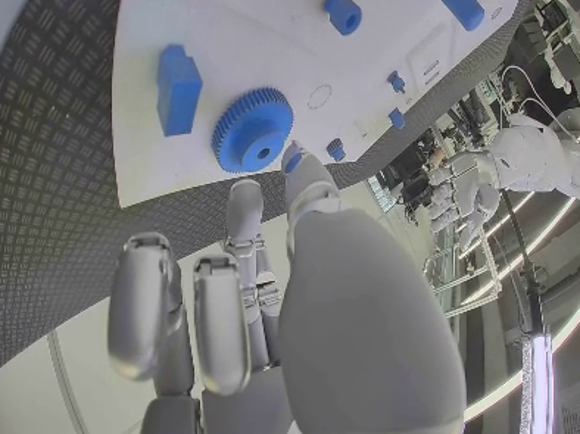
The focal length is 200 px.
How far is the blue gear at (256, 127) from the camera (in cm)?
11.4
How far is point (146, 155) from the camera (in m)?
0.087
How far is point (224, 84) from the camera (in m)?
0.086
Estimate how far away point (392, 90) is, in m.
0.202
